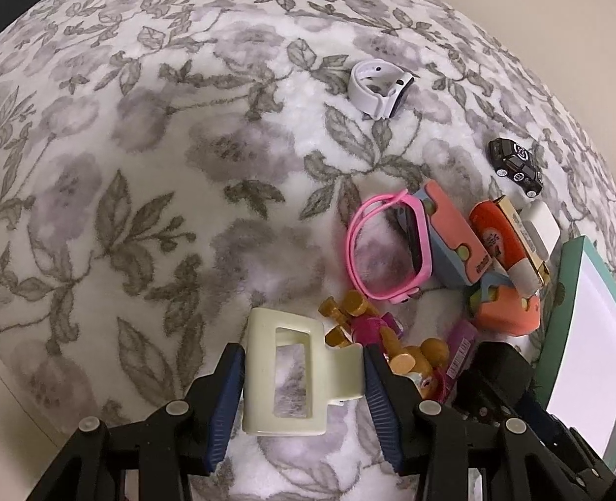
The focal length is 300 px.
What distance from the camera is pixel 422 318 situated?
178 mm

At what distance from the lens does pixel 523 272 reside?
0.168 m

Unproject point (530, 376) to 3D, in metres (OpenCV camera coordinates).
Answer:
(0.153, 0.082, 0.151)

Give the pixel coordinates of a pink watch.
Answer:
(387,250)

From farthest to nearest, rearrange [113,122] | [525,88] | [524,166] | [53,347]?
1. [525,88]
2. [524,166]
3. [113,122]
4. [53,347]

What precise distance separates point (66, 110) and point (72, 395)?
0.708 feet

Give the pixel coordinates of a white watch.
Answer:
[377, 88]

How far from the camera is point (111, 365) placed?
0.441ft

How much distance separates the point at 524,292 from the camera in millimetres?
168

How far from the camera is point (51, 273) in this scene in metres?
0.139

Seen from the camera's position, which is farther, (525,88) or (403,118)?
(525,88)

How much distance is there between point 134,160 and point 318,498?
24.2 centimetres

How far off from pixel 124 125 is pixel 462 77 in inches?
12.94

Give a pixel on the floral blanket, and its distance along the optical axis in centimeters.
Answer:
[129,182], 16.5 centimeters

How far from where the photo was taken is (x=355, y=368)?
111mm

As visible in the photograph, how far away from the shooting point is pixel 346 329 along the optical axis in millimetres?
152

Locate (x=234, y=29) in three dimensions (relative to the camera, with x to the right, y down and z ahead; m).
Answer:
(-0.065, -0.207, 0.220)

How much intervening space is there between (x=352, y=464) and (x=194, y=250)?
156mm

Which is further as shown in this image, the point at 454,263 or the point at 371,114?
the point at 371,114

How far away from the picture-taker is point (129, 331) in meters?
0.142
